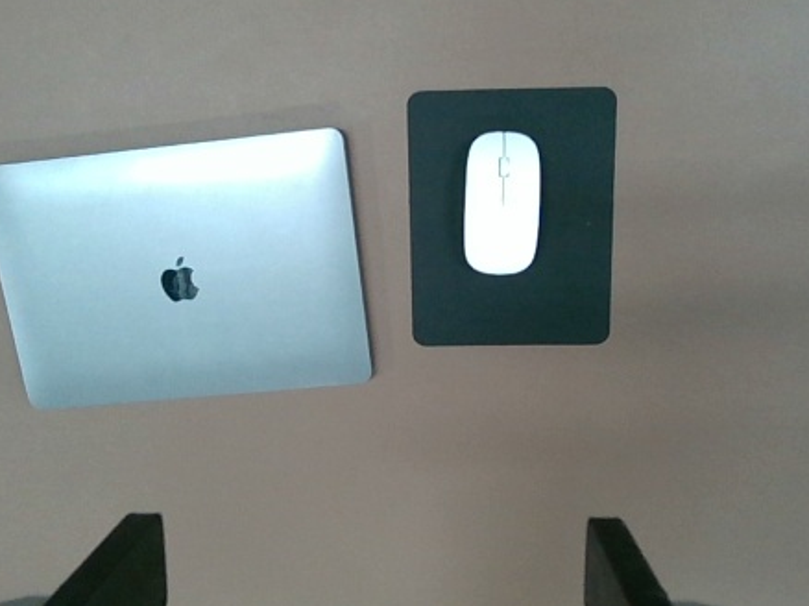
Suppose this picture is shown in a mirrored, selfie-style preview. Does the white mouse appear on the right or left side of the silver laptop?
Left.
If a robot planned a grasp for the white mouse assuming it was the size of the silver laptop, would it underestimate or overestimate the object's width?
Overestimate.
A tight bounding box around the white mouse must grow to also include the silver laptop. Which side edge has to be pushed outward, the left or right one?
Left.
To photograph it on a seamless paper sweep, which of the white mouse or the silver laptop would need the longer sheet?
The silver laptop.
